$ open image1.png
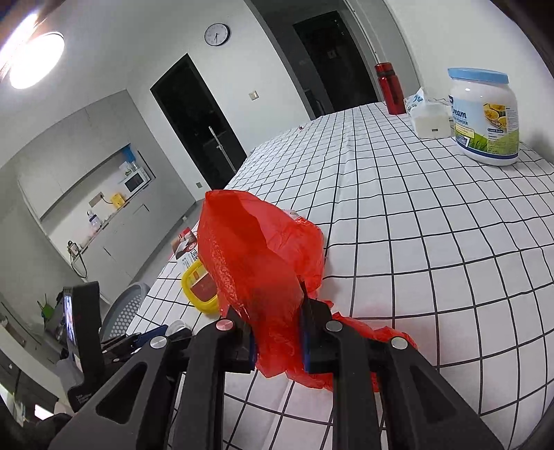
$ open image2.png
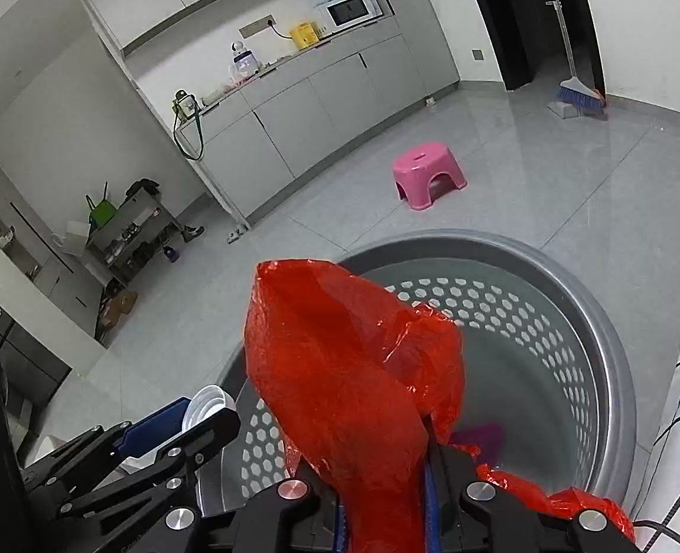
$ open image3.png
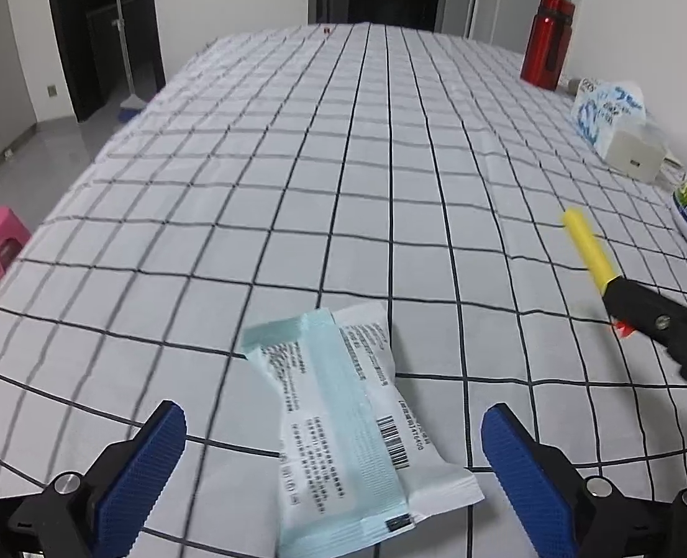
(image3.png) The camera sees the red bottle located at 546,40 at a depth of 49.6 cm.
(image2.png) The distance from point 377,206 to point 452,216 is 43.5 cm.
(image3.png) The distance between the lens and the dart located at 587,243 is 15.7 cm.
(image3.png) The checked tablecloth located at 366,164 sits 30.5 cm from the camera.
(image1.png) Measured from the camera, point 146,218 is 244.7 cm away.
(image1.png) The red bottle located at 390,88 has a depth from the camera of 49.0 cm.
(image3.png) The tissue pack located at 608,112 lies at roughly 34.5 cm from the camera.
